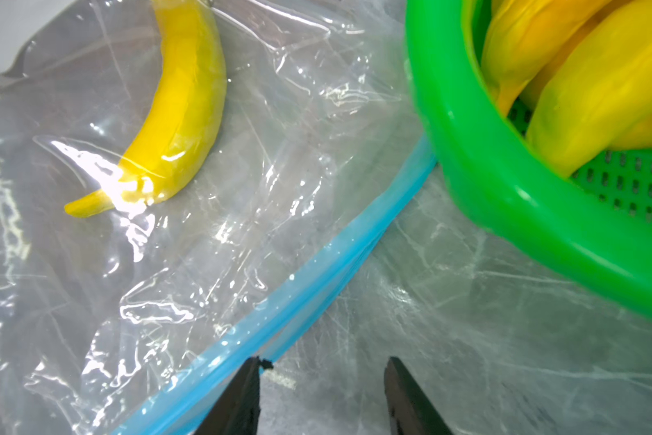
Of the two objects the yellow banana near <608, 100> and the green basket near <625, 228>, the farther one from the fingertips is the yellow banana.
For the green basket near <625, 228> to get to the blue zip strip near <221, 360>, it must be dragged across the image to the left.
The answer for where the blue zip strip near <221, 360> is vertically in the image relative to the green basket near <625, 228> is down.
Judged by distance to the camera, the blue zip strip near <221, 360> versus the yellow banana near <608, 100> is farther.
